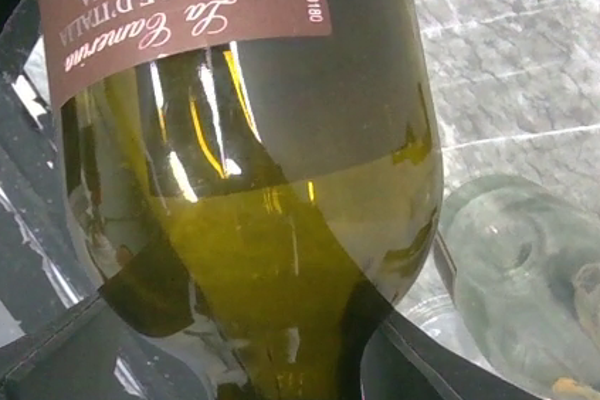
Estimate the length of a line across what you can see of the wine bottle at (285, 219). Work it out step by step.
Actual span ~ 6.7 cm
Opposite edges: (76, 244), (438, 202)
Span in the image = sqrt((438 - 76)**2 + (244 - 202)**2) = 364 px
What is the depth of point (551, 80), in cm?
37.9
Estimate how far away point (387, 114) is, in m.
0.101
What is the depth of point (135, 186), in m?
0.098
